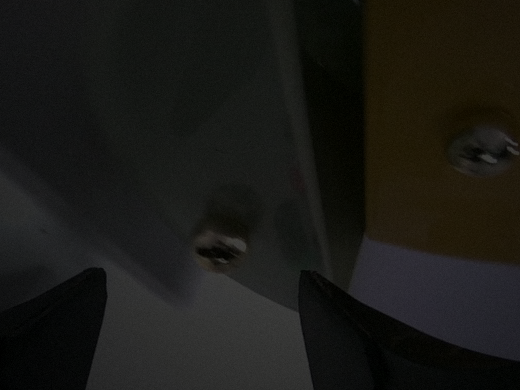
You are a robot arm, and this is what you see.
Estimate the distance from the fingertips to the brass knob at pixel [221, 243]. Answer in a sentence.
The distance from the fingertips to the brass knob at pixel [221, 243] is 1.6 centimetres.
